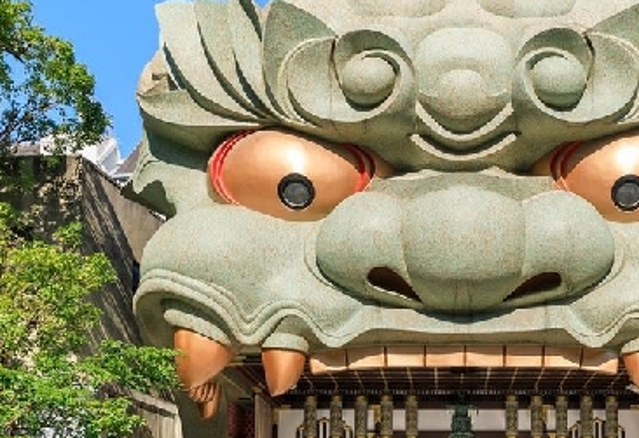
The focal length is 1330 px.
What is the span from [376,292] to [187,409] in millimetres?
4467

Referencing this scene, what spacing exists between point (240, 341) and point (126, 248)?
27.7 ft

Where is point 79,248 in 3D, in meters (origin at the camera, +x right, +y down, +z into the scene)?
(-4.06, 0.51, 23.34)

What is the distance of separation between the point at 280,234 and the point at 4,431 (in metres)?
4.27

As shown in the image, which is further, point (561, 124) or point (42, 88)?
point (42, 88)

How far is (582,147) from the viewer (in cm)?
1729

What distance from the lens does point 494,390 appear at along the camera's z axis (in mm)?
20988

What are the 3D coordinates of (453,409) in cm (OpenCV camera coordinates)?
(215, 308, 2146)

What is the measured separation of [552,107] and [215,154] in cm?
455

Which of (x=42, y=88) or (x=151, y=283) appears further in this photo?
(x=42, y=88)

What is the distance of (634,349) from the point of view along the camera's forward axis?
16.5 metres

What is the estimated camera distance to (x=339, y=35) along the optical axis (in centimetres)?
1695

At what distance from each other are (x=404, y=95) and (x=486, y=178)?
157cm

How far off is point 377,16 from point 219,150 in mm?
2774

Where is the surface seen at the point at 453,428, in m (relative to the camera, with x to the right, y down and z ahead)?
(2.08, 3.27, 20.73)

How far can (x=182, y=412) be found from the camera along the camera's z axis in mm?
19946

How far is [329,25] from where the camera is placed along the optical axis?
1782 cm

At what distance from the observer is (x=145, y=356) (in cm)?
1835

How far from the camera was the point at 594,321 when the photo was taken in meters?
16.6

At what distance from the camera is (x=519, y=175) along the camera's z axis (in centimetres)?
1758

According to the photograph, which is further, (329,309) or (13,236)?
(13,236)
